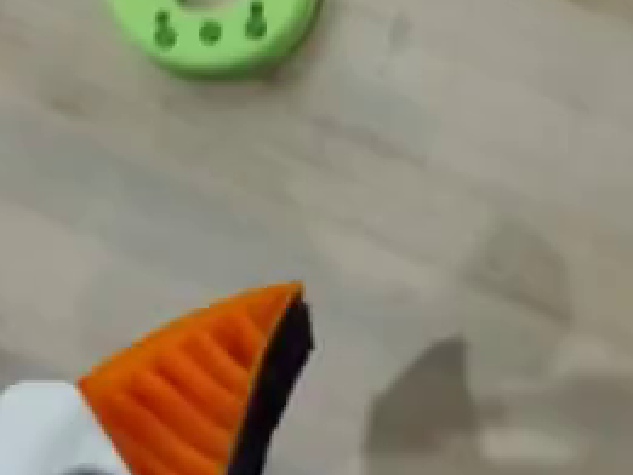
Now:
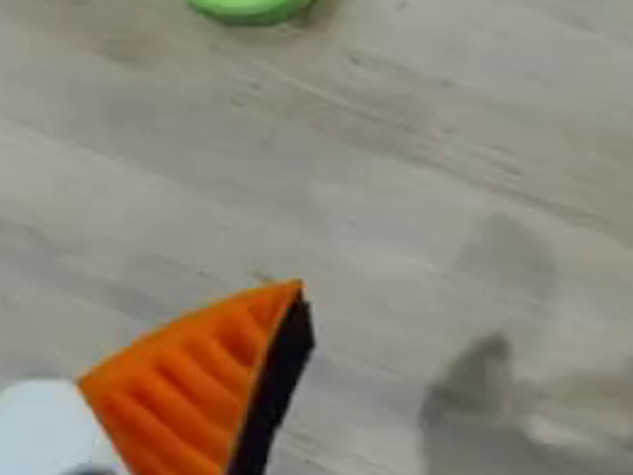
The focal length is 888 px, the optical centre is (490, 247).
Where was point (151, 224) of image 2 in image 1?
[79, 299]
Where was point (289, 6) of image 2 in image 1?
[254, 64]
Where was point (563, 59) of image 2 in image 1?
[557, 144]
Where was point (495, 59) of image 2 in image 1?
[482, 138]
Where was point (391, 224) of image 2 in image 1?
[353, 316]
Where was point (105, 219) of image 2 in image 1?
[26, 290]
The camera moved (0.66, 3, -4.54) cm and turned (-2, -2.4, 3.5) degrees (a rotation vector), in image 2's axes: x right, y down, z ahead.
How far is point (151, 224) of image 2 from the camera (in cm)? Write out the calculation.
Same point in image 1: (79, 299)
Lens distortion: small
With the camera's turn undone = (79, 299) rotated by (2, 2.4, -3.5) degrees = (127, 291)
Shift in y = 291 − 224 = 67 px
Pixels from centre = 291 − 247 = 44 px
Depth = (focal length × move down − pixels from centre × move ahead) ÷ shift = (888 × 3 − 44 × (-4.54)) ÷ 67 = (2664 − (-199.76)) ÷ 67 = 2863.76 ÷ 67 = 42.7 cm
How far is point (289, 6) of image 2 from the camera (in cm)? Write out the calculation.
Same point in image 1: (254, 64)
Lens distortion: small
With the camera's turn undone = (254, 64) rotated by (2, 2.4, -3.5) degrees = (280, 47)
Shift in y = 47 − 6 = 41 px
Pixels from centre = 47 − 247 = -200 px
Depth = (focal length × move down − pixels from centre × move ahead) ÷ shift = (888 × 3 − (-200) × (-4.54)) ÷ 41 = (2664 − 908) ÷ 41 = 1756 ÷ 41 = 42.8 cm
